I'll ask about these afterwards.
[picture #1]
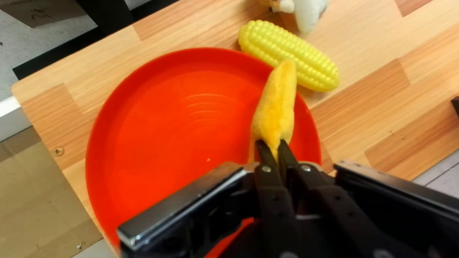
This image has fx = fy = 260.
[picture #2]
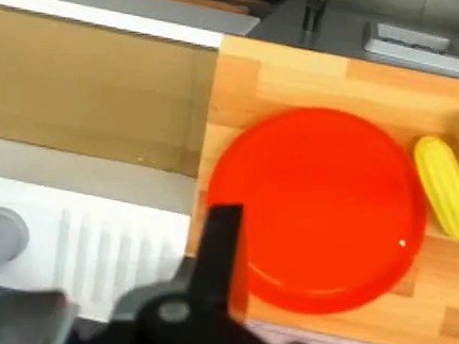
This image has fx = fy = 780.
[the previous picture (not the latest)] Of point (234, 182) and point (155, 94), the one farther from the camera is point (155, 94).
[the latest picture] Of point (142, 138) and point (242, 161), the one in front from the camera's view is point (242, 161).
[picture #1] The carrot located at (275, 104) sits 7 inches from the camera.
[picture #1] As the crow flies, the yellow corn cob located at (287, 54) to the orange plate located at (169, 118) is 4 inches.
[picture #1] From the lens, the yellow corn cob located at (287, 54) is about 8 inches away.
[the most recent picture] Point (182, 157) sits 31 inches from the camera.
